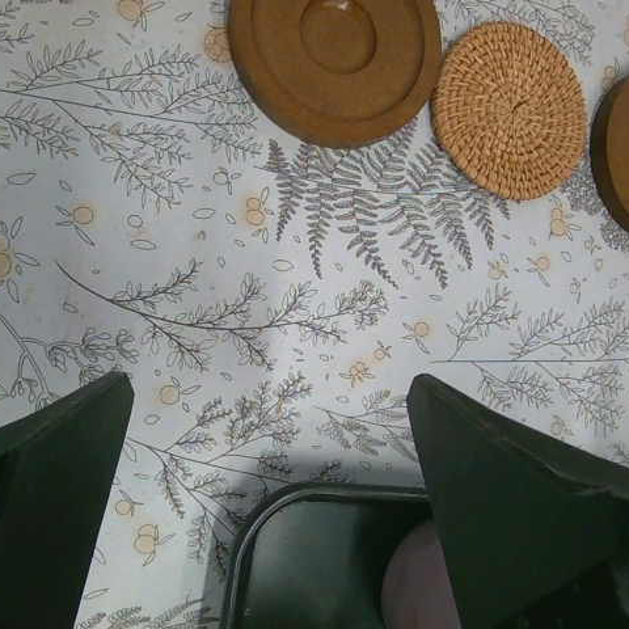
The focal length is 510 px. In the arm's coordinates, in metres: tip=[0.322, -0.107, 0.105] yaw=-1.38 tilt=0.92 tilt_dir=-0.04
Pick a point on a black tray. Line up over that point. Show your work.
Black tray: at (313, 549)
Spot straight below the gripper: (212, 363)
Error right in the picture ≈ 0.050 m
Error up in the picture ≈ -0.094 m
Picture right, in the arm's axes = (cos(yaw), sin(yaw)) = (cos(-1.38), sin(-1.38)) = (0.190, -0.982)
Picture up, in the arm's axes = (-sin(yaw), cos(yaw)) = (0.982, 0.190)
Move = error right × picture right + error up × picture up = 0.050 × (0.190, -0.982) + (-0.094) × (0.982, 0.190) = (-0.083, -0.067) m
Goal = tip + move = (0.322, -0.107) + (-0.083, -0.067) = (0.239, -0.174) m
Length of the move = √((-0.083)² + (-0.067)²) = 0.107 m
Lined up before the move (within 0.02 m)? 0.107 ≥ 0.02, so no
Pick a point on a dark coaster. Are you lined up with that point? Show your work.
Dark coaster: at (340, 71)
Spot straight below the gripper: (212, 363)
Error right in the picture ≈ 0.061 m
Error up in the picture ≈ 0.144 m
Picture right, in the arm's axes = (cos(yaw), sin(yaw)) = (cos(-1.38), sin(-1.38)) = (0.190, -0.982)
Picture up, in the arm's axes = (-sin(yaw), cos(yaw)) = (0.982, 0.190)
Move = error right × picture right + error up × picture up = 0.061 × (0.190, -0.982) + 0.144 × (0.982, 0.190) = (0.153, -0.033) m
Goal = tip + move = (0.322, -0.107) + (0.153, -0.033) = (0.475, -0.140) m
Length of the move = √(0.153² + (-0.033)²) = 0.157 m
Lined up (within 0.02 m)? 0.157 ≥ 0.02, so no
